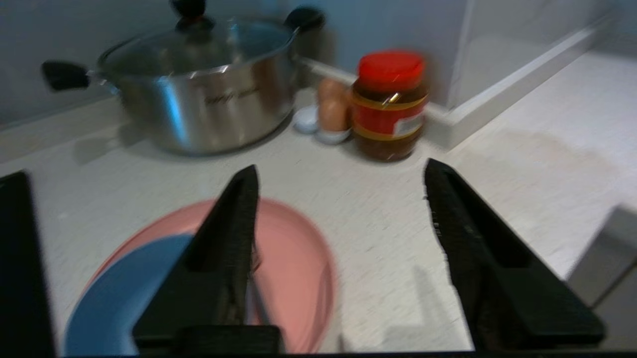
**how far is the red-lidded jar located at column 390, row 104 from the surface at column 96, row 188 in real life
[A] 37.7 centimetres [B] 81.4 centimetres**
[A]

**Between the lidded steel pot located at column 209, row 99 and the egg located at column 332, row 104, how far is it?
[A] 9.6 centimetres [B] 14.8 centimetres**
[B]

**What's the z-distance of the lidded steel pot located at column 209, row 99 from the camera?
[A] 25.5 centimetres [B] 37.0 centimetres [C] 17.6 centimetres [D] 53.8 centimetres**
[B]

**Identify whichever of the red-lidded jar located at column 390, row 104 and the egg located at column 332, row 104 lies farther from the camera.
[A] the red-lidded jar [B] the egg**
[B]

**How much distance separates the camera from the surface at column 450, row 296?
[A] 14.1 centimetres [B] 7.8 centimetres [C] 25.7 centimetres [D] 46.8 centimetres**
[C]

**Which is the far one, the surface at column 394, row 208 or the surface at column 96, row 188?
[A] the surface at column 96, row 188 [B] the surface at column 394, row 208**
[A]

